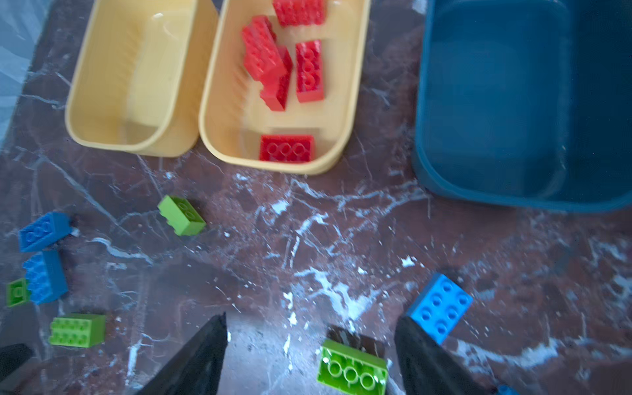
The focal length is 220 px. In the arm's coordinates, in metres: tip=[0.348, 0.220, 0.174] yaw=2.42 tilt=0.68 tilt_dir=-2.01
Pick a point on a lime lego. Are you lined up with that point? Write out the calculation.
Lime lego: pixel (353, 367)
Spot straight below the gripper: (337, 273)
Error right in the picture ≈ 0.014 m
Error up in the picture ≈ -0.080 m
Picture right, in the arm's axes = (cos(yaw), sin(yaw)) = (cos(2.42), sin(2.42)) = (-0.751, 0.661)
Picture up, in the arm's axes = (-sin(yaw), cos(yaw)) = (-0.661, -0.751)
Move = error right · picture right + error up · picture up = 0.014 · (-0.751, 0.661) + (-0.080) · (-0.661, -0.751) = (0.042, 0.069) m
Target = tip + move = (0.348, 0.220) + (0.042, 0.069) = (0.390, 0.289) m
Distance to move = √(0.042² + 0.069²) = 0.081 m
Lined up (within 0.02 m)? 0.081 ≥ 0.02, so no
